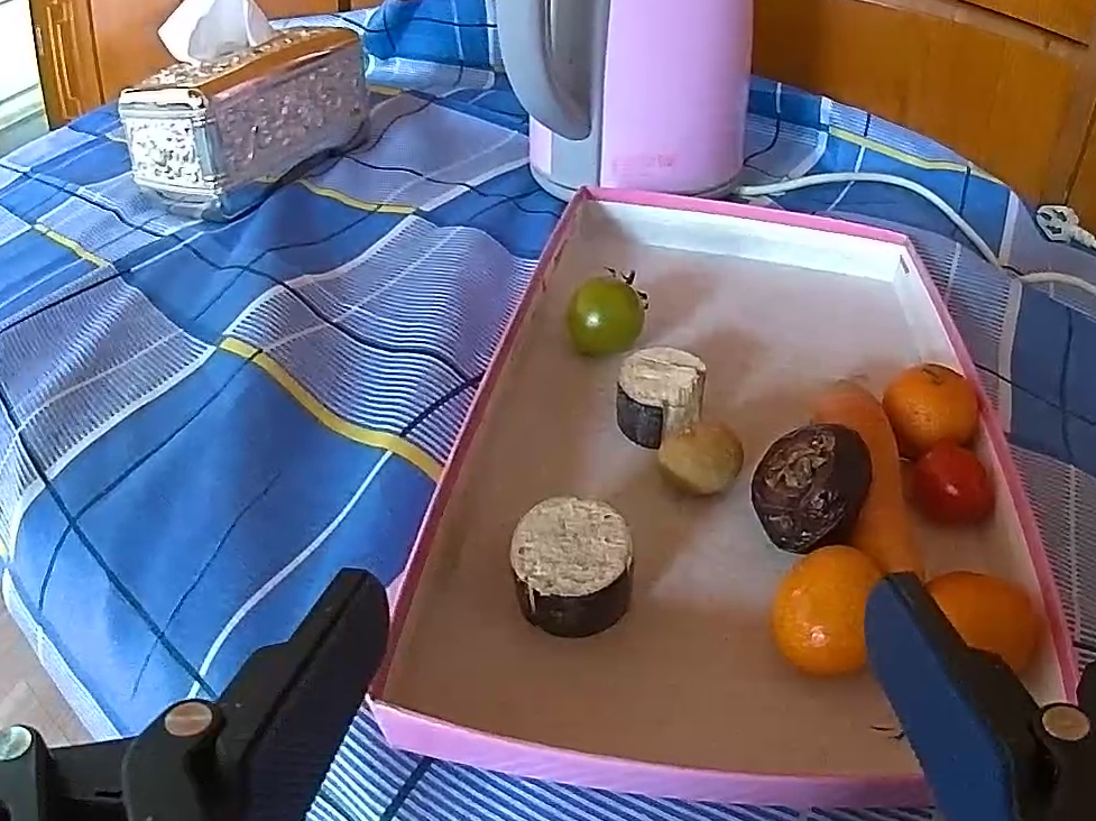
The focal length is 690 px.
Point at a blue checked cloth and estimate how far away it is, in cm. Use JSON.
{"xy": [160, 390], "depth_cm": 25.8}
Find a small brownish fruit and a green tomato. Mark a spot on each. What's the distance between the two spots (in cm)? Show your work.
Small brownish fruit: pixel (701, 458), depth ≈ 22.4 cm
Green tomato: pixel (604, 315), depth ≈ 27.5 cm
Offset in the image plane ≈ 6.2 cm
Depth offset = 27.5 - 22.4 = 5.1 cm
Total distance = √(offset in the image plane² + depth offset²) = √(6.2² + 5.1²) = 8.0 cm
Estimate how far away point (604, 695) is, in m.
0.174
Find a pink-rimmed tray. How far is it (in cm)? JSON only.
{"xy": [452, 491], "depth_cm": 20.0}
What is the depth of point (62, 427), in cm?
22.9
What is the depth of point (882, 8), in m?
0.461
